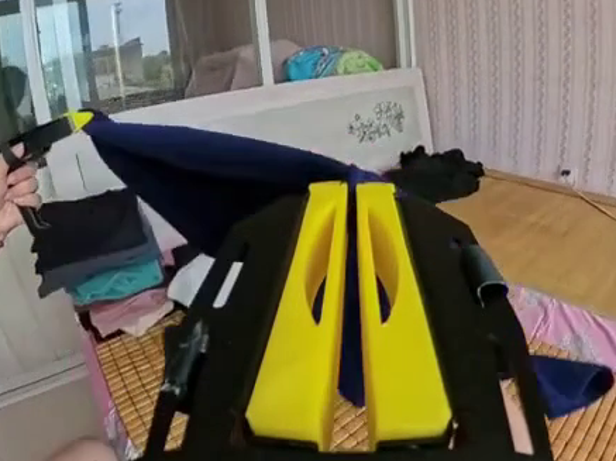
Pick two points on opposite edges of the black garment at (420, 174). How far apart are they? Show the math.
Real span ≈ 37.6 cm
Edge pixels: (388, 172), (479, 178)
Apparent span = sqrt((479 - 388)^2 + (178 - 172)^2) = 91 px
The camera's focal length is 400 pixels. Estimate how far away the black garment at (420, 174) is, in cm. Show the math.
Distance = focal length * real span / apparent span = 400 * 37.6 / 91 = 165.3 cm
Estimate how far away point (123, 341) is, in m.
0.828
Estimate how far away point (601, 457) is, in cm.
47.1
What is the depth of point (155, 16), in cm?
131.3
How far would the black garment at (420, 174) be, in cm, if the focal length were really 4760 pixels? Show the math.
Distance = focal length * real span / apparent span = 4760 * 37.6 / 91 = 1966.8 cm
